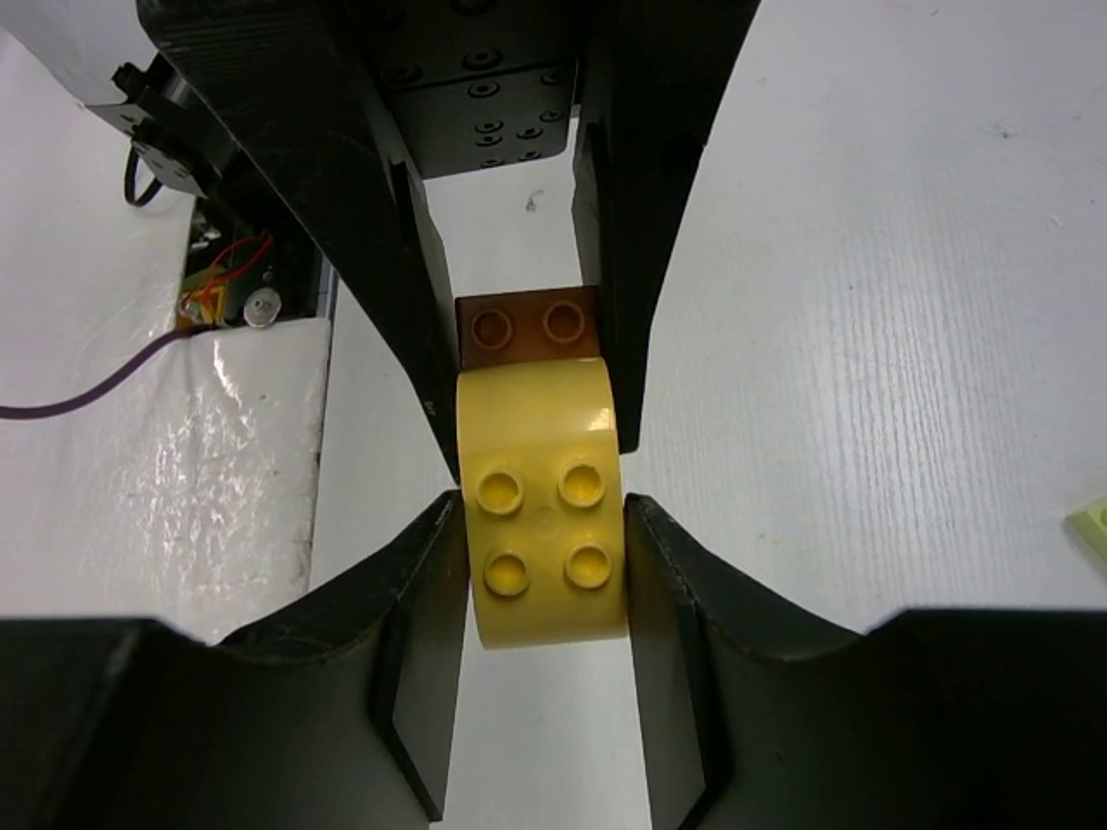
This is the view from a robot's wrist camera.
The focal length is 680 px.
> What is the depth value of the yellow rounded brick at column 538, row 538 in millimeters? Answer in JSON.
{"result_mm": 134}
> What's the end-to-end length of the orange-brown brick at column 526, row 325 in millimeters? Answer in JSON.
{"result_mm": 30}
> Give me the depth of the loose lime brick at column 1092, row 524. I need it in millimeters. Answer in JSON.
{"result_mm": 297}
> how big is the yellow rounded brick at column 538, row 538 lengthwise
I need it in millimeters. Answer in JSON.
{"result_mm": 59}
